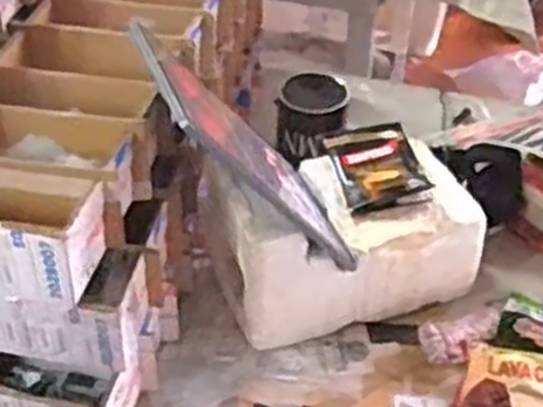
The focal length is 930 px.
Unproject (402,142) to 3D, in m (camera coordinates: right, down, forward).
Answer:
(0.129, -0.060, 0.924)

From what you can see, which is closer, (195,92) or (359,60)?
(195,92)

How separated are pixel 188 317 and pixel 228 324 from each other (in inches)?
1.57

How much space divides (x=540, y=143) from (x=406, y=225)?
201 mm

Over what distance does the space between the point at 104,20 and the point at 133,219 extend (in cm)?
23.7

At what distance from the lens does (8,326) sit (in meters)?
0.758

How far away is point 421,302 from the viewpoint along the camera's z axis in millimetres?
905

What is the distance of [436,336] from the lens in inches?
34.91

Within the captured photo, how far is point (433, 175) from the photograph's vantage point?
91.0 cm

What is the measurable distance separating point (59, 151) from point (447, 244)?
1.204 ft

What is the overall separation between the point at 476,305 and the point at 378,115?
31.4 cm

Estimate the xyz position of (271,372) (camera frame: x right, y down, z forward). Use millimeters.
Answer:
(0, 157, 869)

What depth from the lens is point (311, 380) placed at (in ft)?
2.826

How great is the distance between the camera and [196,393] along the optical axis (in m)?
0.842

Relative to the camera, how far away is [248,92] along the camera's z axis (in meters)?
1.113

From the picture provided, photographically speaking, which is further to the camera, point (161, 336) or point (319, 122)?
point (319, 122)

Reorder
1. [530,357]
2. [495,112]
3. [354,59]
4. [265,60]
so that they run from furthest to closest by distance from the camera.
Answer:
[265,60] → [354,59] → [495,112] → [530,357]

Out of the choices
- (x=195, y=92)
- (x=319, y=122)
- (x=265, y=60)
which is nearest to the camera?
(x=195, y=92)

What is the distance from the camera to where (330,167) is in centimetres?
91.5

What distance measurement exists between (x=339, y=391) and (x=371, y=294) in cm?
9.4

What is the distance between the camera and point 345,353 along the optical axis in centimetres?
88.8

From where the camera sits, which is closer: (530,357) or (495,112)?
(530,357)

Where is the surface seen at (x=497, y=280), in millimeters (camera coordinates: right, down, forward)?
(238, 81, 998)
